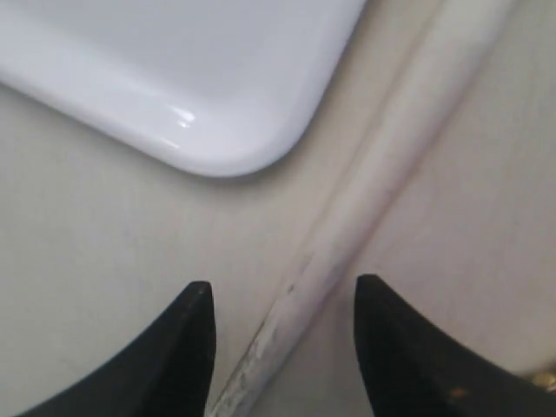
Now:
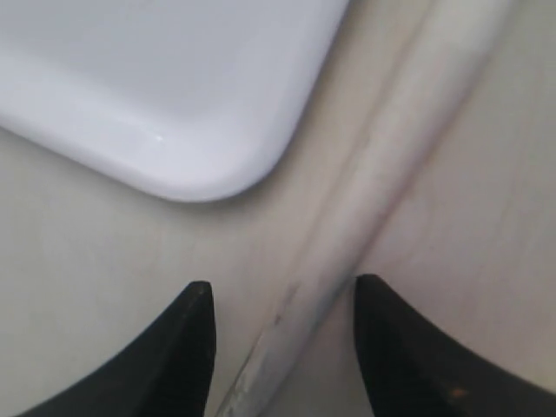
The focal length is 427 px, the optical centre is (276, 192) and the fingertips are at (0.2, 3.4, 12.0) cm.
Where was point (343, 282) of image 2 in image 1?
[353, 254]
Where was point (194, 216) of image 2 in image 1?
[215, 190]
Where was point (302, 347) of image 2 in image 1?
[312, 316]
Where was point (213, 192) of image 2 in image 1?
[234, 168]
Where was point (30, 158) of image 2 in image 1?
[68, 133]
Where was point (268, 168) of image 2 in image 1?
[286, 147]
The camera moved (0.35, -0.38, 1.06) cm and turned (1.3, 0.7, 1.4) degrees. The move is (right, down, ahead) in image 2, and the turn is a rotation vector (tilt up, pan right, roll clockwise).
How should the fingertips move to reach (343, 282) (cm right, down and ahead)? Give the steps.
Same point in image 1: (353, 254)
Lens distortion: small
Corrected for the turn = (353, 254) rotated by (-1.3, -0.7, -1.4) degrees = (349, 262)
Shift in y = 262 - 282 = -20 px
Pixels from centre = 262 - 192 = 70 px
Depth = (focal length × move down - pixels from centre × move ahead) / shift = (427 × (-0.38) - 70 × 1.06) / (-20) = (-162.26 - 74.2) / (-20) = -236.46 / (-20) = 11.8 cm
Right of the camera = (x - centre x) × depth / focal length = (343 - 276) × 11.8 / 427 = 1.9 cm
Down from the camera = (y - centre y) × depth / focal length = (282 - 192) × 11.8 / 427 = 2.5 cm
Offset = (right, down, depth) - fingertips = (1.9, 2.5, 11.8) - (0.2, 3.4, 12.0) = (1.7, -0.9, -0.2) cm
Between the fingers? yes
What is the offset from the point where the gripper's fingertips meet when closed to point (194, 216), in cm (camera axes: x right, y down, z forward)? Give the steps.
Same point in image 1: (215, 190)
Lens distortion: small
Corrected for the turn = (215, 190) rotated by (-1.3, -0.7, -1.4) degrees = (210, 201)
Shift in x = 210 - 194 = 16 px
Pixels from centre = 210 - 276 = -66 px
Depth = (focal length × move right - pixels from centre × move ahead) / shift = (427 × 0.35 - (-66) × 1.06) / 16 = (149.45 - (-69.96)) / 16 = 219.41 / 16 = 13.7 cm
Right of the camera = (x - centre x) × depth / focal length = (194 - 276) × 13.7 / 427 = -2.6 cm
Down from the camera = (y - centre y) × depth / focal length = (216 - 192) × 13.7 / 427 = 0.8 cm
Offset = (right, down, depth) - fingertips = (-2.6, 0.8, 13.7) - (0.2, 3.4, 12.0) = (-2.8, -2.6, 1.7) cm
Between the fingers? no
